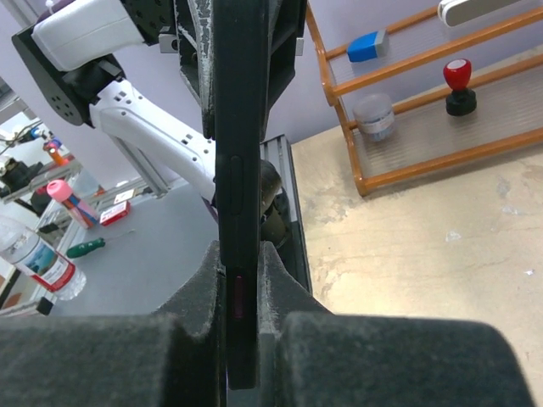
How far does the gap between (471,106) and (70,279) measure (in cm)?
73.8

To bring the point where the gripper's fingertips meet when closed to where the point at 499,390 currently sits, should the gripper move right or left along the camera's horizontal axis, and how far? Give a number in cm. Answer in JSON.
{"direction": "right", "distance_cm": 3.1}

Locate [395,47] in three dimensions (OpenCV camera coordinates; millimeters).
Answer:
(173, -218, 530)

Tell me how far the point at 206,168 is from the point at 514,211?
1.198 ft

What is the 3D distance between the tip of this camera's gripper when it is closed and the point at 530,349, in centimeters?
32.7

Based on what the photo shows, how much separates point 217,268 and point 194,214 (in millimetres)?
615

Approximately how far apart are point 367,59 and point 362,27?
153mm

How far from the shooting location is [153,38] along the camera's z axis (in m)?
0.315

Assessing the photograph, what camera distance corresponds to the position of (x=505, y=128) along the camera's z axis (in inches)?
20.55

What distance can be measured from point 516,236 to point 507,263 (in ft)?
0.121

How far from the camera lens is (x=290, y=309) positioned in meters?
0.080

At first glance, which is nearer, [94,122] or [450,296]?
[450,296]

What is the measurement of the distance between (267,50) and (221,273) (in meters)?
0.060

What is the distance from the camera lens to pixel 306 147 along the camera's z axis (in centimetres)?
72.1

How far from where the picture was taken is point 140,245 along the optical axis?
0.708m

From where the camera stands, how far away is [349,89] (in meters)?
0.487

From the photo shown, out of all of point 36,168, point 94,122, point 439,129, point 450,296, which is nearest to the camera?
point 450,296

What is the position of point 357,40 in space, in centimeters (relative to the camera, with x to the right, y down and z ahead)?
(12.2, -23.3, 53.7)

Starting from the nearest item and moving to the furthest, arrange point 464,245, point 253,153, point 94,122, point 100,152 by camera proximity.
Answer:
point 253,153 → point 464,245 → point 94,122 → point 100,152

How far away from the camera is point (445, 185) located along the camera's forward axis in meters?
0.513

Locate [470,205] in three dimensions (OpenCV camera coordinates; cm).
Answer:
(24.7, 0.3, 47.5)

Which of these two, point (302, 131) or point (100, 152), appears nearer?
point (302, 131)

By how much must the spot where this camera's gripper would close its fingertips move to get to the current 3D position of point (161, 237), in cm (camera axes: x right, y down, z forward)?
(-20.1, 4.9, 54.8)

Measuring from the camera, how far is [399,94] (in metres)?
0.690

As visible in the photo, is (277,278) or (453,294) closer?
(277,278)

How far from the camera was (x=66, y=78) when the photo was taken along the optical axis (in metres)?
0.429

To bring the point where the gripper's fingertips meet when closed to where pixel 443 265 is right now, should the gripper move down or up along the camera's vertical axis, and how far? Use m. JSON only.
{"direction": "down", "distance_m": 0.054}
